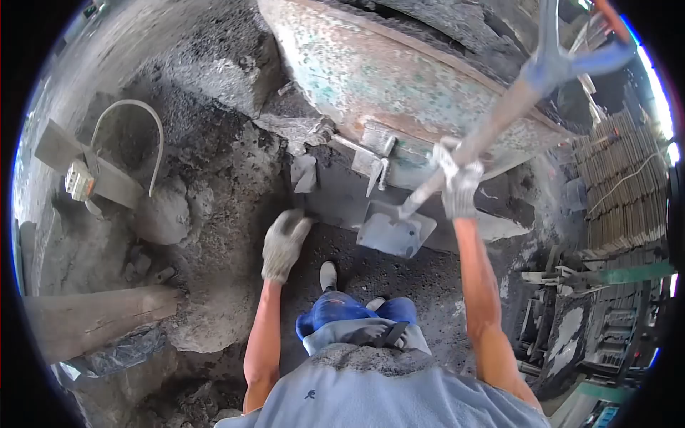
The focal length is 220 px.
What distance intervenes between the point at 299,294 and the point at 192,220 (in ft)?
2.845

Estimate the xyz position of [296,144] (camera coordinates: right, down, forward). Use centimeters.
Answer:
(-19.4, -26.4, 77.5)

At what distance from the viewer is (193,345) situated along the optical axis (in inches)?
21.68

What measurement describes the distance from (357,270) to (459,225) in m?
1.049

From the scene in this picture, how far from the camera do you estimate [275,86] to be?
584mm

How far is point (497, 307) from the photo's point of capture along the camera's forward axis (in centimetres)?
29.7

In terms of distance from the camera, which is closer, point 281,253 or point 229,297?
point 281,253

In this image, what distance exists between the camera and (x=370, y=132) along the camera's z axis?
538 millimetres

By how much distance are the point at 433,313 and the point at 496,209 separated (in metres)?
0.854

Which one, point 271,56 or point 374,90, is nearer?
point 374,90

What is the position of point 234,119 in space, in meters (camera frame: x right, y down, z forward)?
(-0.364, -0.305, 0.585)

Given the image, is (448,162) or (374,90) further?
(374,90)

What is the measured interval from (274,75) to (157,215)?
548mm

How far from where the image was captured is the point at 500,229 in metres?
1.044

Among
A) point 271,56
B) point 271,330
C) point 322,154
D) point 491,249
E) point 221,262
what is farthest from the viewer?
point 491,249

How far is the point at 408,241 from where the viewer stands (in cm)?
80.0

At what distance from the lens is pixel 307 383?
236mm

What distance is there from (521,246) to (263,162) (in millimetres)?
1885

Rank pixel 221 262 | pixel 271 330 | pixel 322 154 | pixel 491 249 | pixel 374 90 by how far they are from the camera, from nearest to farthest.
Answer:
pixel 271 330 < pixel 374 90 < pixel 221 262 < pixel 322 154 < pixel 491 249

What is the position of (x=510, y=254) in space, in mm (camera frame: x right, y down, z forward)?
(1257, 303, 1346)

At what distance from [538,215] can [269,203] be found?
6.883 ft

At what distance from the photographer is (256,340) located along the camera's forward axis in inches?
12.98

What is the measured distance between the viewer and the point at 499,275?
1.283m
